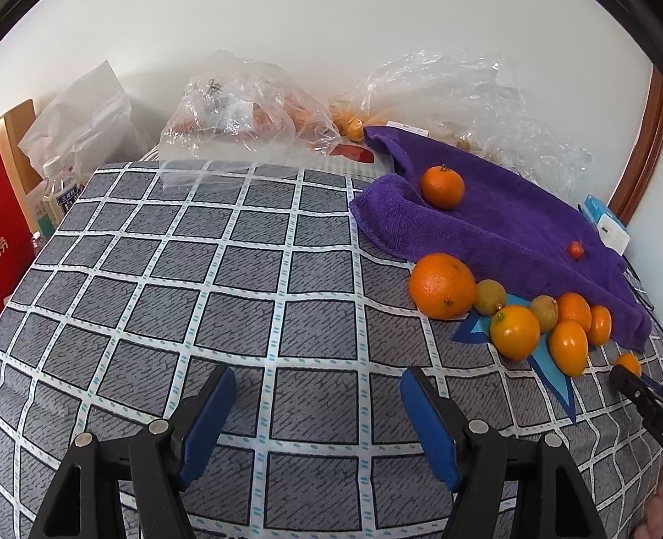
> What's the depth of pixel <385, 494> in this frame? A rough figure will do.
8cm or so.
> What's the depth of pixel <205, 433> in this frame? A rough figure will do.
7cm or so.
> What's the depth of pixel <210, 252> in this frame? A rough figure will do.
16cm or so.
> What's the depth of pixel <244, 524> in this frame? A rough figure will do.
7cm or so.
> What's the depth of pixel <392, 421> in this frame? A rough figure will do.
11cm or so.
> What's the depth of pixel <254, 261> in this frame? A rough figure will do.
16cm or so.
> What distance is pixel <315, 62> from the camera at? A rough figure will do.
Depth: 36cm.
